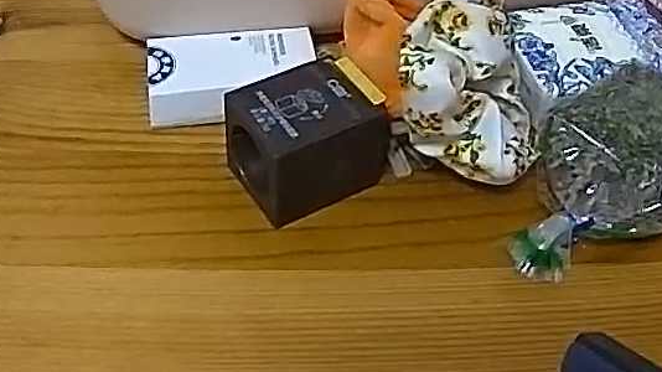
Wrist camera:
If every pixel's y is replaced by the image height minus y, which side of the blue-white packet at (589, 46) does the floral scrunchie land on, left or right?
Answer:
Left
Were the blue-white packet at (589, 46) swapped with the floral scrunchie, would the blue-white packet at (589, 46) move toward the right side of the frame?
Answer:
No
